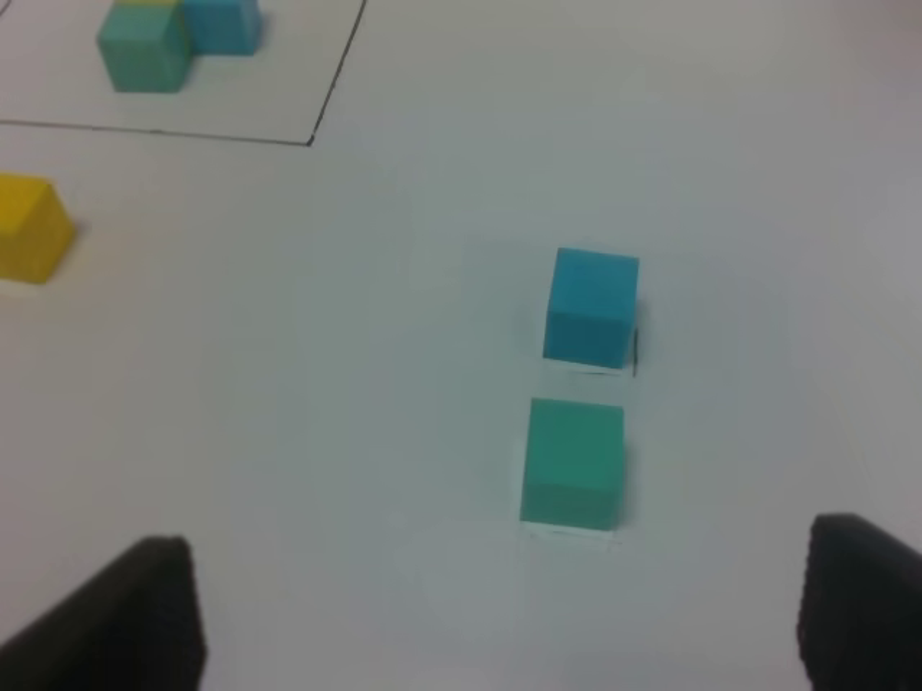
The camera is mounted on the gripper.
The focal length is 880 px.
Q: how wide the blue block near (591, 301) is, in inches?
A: About 1.6 inches
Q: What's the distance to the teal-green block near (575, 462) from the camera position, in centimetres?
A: About 36.1 centimetres
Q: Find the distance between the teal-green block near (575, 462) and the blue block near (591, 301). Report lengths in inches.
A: About 3.4 inches
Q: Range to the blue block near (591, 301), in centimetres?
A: About 41.3 centimetres
